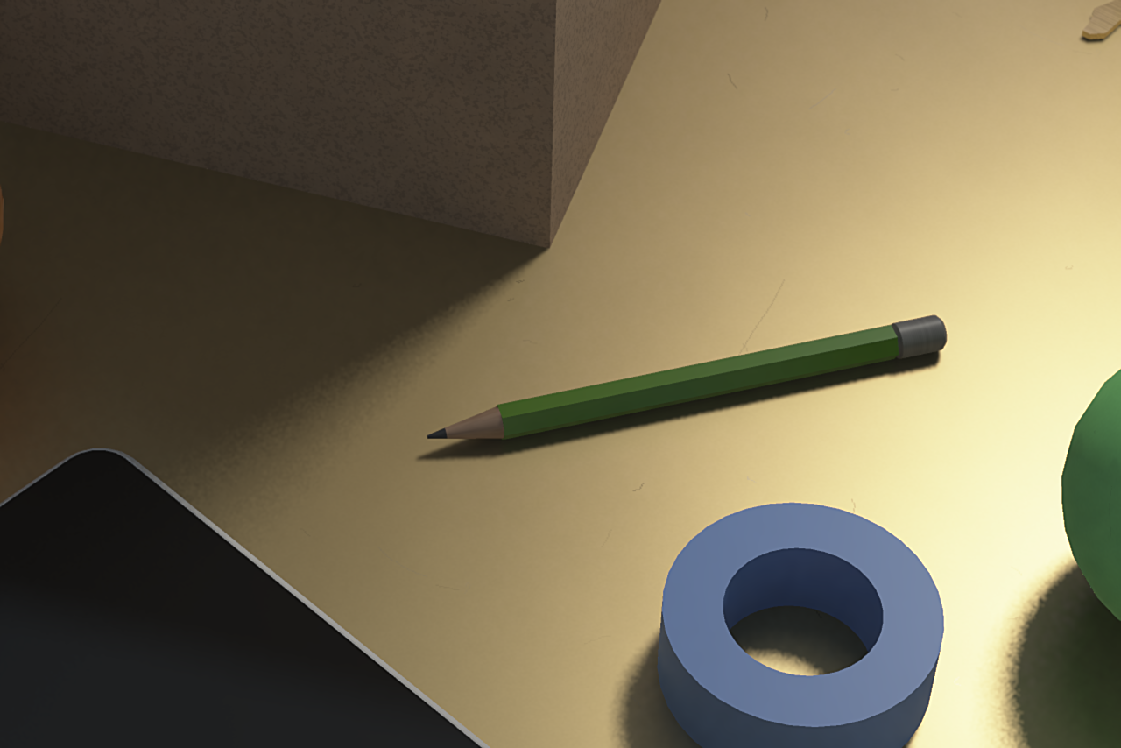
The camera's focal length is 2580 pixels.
Between the pencil at (702, 380) and point (821, 724), which is further from where the shot was taken?
The pencil at (702, 380)
Can you tell me which is farther away, point (384, 714) or point (31, 314)?
Point (31, 314)
Please report the distance between the lens and point (179, 468). No need to be exact.
560 mm
Is point (568, 454) in excess of 1300 mm from the lens?
No
Which has more distance from the camera: point (598, 39) or point (719, 692)?
Point (598, 39)
How far would I have to move to get from point (719, 692) to the pencil at (702, 380) in a straight line? No need to be exact.
94 mm
